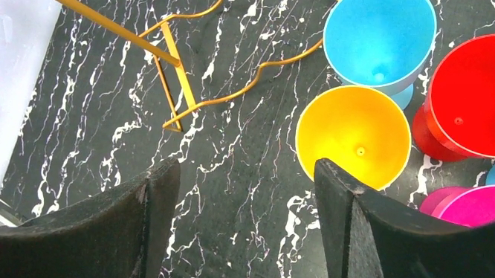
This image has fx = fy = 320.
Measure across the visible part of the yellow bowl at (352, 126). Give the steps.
Physical span ≈ 8.3 cm
Edge pixels: (297, 126), (410, 144)
Span in the image = √((410 - 297)² + (144 - 126)²) = 114 px
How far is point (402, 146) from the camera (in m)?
0.239
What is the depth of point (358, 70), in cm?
32.7
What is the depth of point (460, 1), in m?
0.377
